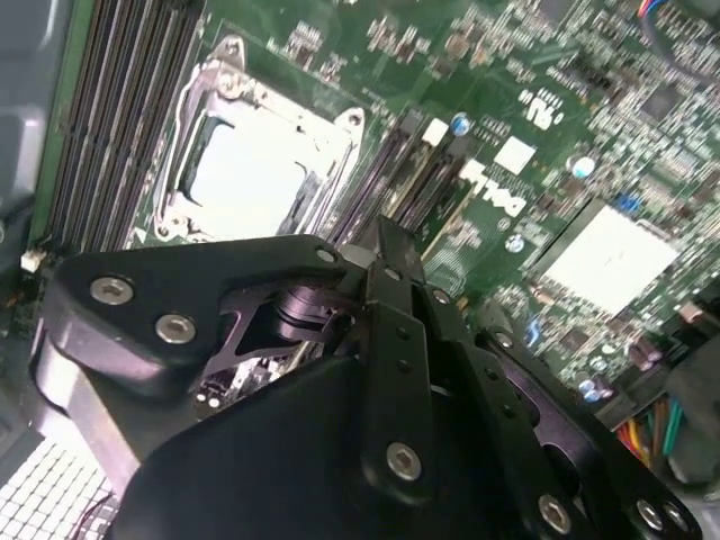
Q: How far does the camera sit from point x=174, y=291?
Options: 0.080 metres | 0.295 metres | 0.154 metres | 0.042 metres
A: 0.080 metres
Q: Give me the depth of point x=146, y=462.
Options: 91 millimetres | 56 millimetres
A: 56 millimetres
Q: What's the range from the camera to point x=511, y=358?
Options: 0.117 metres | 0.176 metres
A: 0.117 metres
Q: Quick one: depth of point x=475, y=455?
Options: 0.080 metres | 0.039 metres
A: 0.080 metres
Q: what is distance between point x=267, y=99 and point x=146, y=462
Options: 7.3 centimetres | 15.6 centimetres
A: 15.6 centimetres
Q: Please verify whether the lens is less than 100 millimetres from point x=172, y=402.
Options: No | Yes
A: Yes
